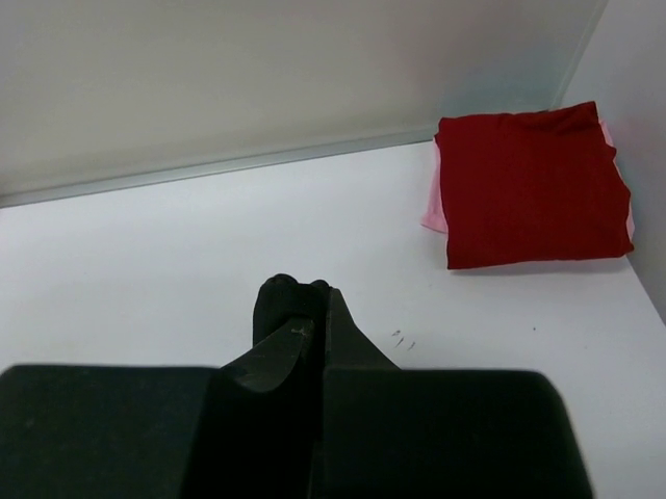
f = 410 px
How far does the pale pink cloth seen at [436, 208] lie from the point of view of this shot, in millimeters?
540
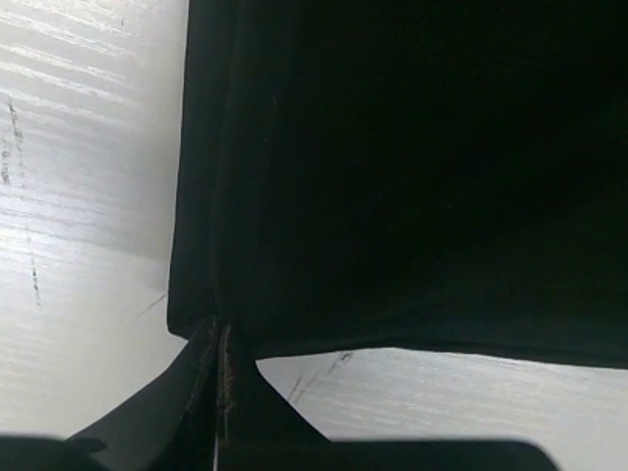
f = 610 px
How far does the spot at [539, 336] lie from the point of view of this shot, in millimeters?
177
